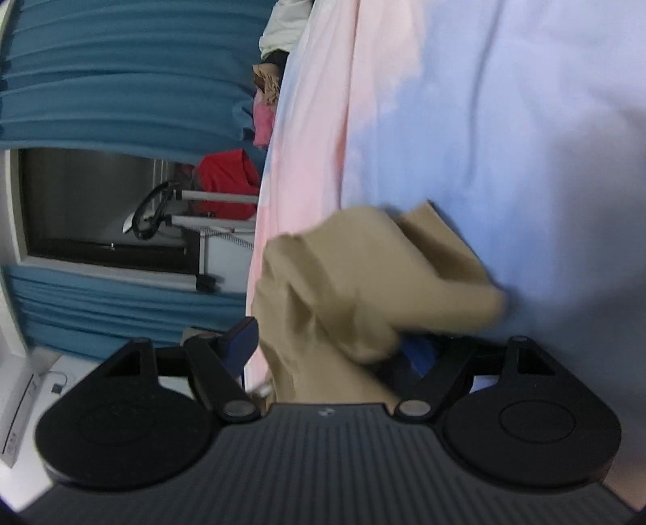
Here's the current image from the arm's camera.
| the spot at [382, 85] observed depth | 0.6 ft |
| distance from the spot at [115, 222] to the spot at [395, 149] | 6.7 ft |
| the spot at [236, 66] range from camera | 4.1 ft |
| the spot at [84, 156] z distance from camera | 4.4 ft |
